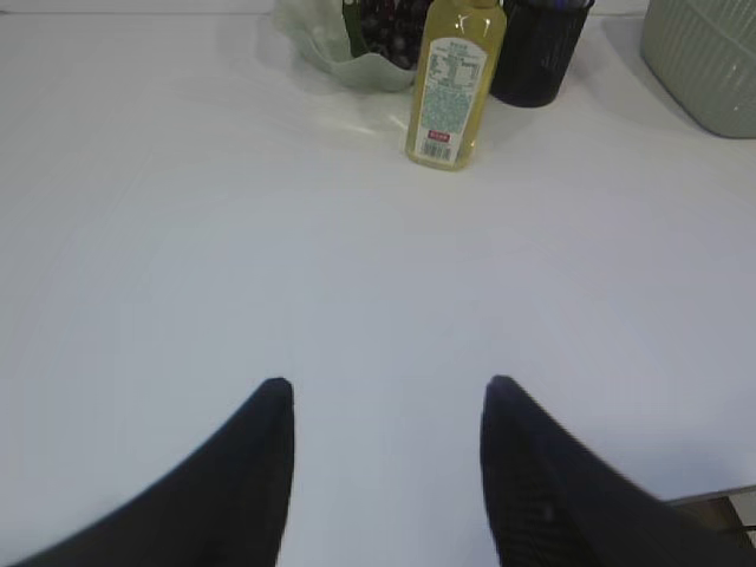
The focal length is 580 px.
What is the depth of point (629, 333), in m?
0.427
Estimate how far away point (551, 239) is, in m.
0.480
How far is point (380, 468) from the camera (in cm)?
34.9
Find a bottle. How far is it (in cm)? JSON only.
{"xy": [456, 80], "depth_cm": 45.4}
